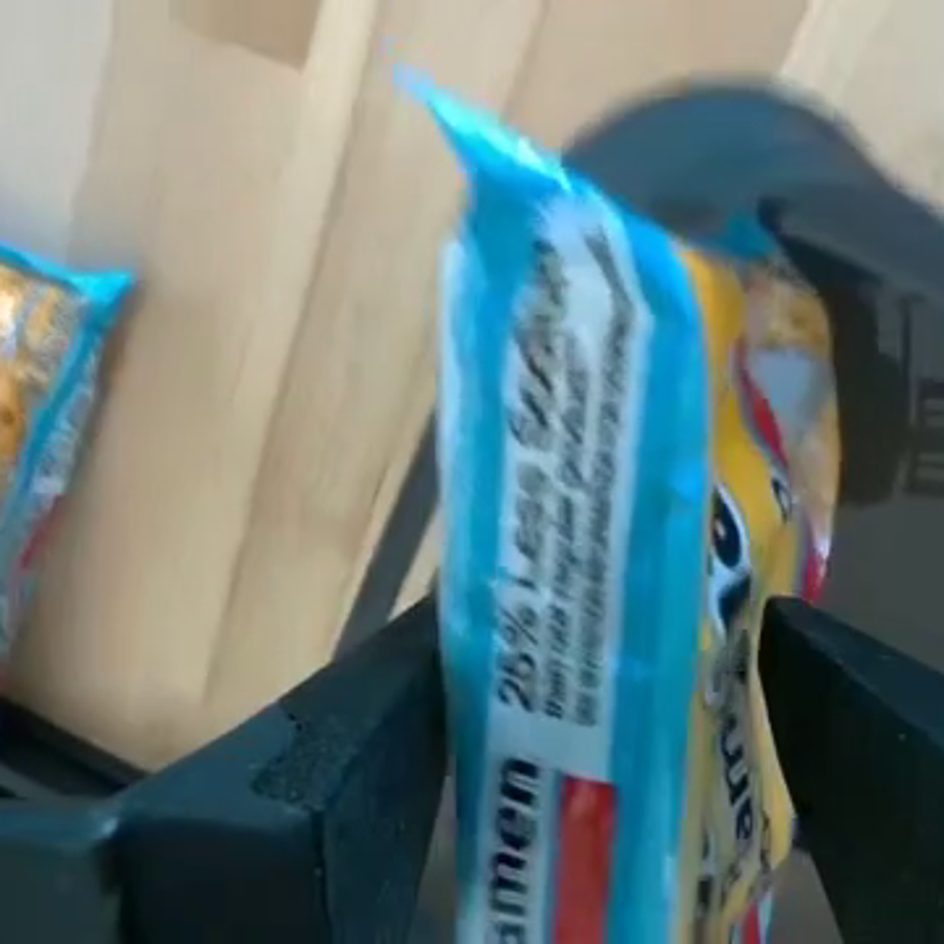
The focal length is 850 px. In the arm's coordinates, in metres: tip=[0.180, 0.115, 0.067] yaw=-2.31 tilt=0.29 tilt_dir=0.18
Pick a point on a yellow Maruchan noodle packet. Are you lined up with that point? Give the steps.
Yellow Maruchan noodle packet: at (583, 473)
Spot straight below the gripper: (605, 628)
Gap right in the image ≈ 0.002 m
Gap up in the image ≈ 0.025 m
Image right, in the arm's axes = (cos(yaw), sin(yaw)) = (cos(-2.31), sin(-2.31)) = (-0.674, -0.739)
Image up, in the arm's axes = (-sin(yaw), cos(yaw)) = (0.739, -0.674)
Move = gap right × image right + gap up × image up = 0.002 × (-0.674, -0.739) + 0.025 × (0.739, -0.674) = (0.017, -0.018) m
Target = tip + move = (0.180, 0.115) + (0.017, -0.018) = (0.197, 0.097) m
Distance to move = √(0.017² + (-0.018)²) = 0.025 m
Lined up (within 0.02 m)? 0.025 ≥ 0.02, so no
